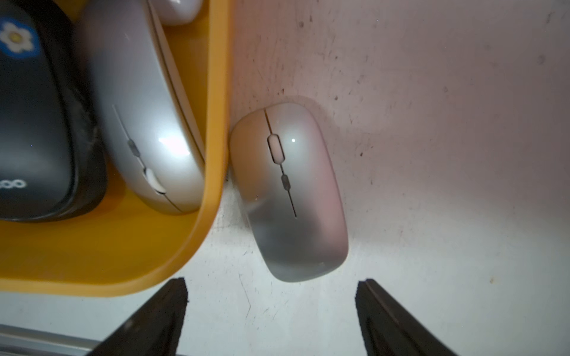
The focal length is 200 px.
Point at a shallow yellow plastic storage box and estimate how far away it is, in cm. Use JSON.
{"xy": [113, 251], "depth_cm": 9.7}
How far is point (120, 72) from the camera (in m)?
0.093
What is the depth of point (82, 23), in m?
0.093
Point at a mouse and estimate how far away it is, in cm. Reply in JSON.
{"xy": [282, 166], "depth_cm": 11.2}
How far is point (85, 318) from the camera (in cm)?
15.8
